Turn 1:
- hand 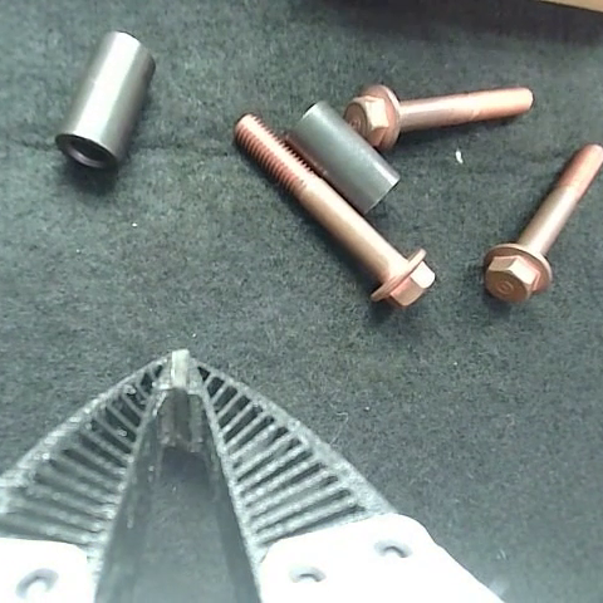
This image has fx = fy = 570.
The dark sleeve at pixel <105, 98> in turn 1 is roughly 1.8 centimetres across.
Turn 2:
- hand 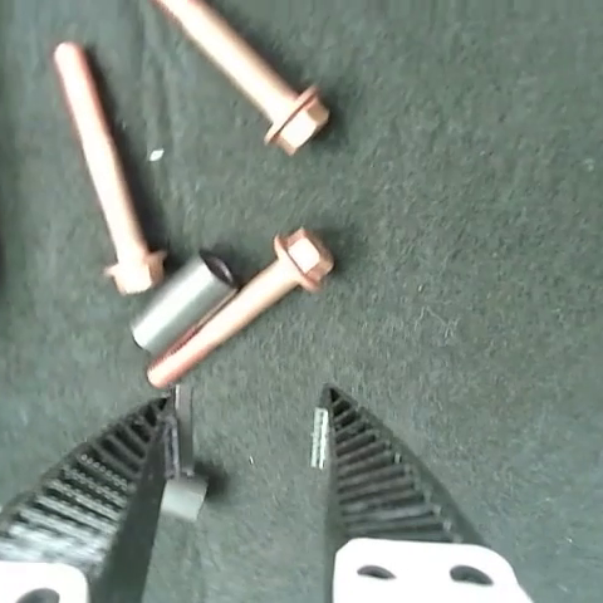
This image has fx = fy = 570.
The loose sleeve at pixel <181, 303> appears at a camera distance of 16.6 centimetres.
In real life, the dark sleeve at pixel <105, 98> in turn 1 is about 3.7 centimetres long.
